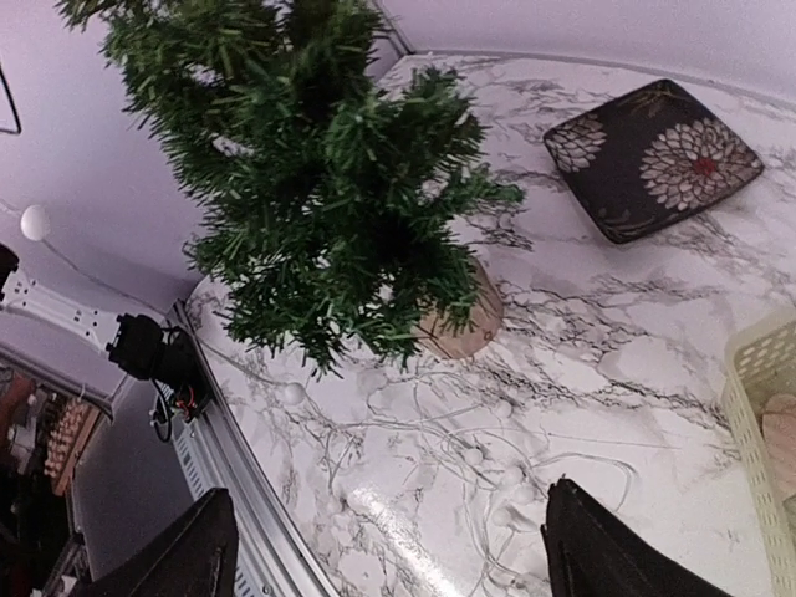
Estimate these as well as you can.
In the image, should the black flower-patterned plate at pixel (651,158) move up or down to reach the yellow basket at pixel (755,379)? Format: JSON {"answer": "down"}
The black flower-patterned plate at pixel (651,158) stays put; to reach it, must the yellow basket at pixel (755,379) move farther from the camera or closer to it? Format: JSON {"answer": "farther"}
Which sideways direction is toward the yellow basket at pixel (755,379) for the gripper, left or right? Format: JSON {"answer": "right"}
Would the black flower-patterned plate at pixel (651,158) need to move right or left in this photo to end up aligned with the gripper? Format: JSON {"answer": "left"}
